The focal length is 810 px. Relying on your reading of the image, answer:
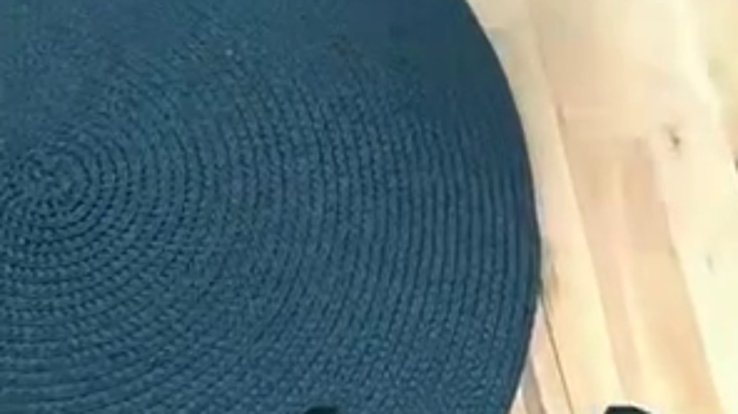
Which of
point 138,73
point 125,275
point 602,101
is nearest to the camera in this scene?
point 125,275

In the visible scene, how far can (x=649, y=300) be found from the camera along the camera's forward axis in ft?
1.120

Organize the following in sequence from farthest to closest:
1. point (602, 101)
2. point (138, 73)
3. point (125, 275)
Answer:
1. point (602, 101)
2. point (138, 73)
3. point (125, 275)

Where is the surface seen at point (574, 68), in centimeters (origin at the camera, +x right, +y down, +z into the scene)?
(9.5, -6.3, 37.9)

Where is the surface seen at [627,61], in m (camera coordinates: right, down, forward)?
(0.122, -0.068, 0.387)

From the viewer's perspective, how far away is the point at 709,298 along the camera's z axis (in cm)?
34.9

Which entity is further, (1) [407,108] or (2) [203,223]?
(1) [407,108]

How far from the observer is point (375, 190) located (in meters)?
0.326

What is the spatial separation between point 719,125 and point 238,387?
10.15 inches

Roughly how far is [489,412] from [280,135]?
136 mm

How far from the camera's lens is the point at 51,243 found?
0.292m

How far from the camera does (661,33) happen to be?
15.66 inches

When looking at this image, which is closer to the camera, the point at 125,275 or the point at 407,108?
the point at 125,275

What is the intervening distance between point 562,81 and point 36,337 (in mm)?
246

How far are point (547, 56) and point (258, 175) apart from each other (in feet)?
0.491

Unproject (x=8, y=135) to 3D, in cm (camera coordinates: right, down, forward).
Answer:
(-13.2, -2.5, 30.4)

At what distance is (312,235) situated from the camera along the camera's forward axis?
0.312 m

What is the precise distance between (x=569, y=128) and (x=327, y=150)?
114 mm

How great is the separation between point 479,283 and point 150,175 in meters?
0.134

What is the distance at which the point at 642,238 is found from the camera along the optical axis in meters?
0.352

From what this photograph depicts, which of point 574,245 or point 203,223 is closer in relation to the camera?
point 203,223

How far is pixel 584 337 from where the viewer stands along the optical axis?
32.8 cm

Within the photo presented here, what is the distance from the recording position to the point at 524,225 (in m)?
0.338
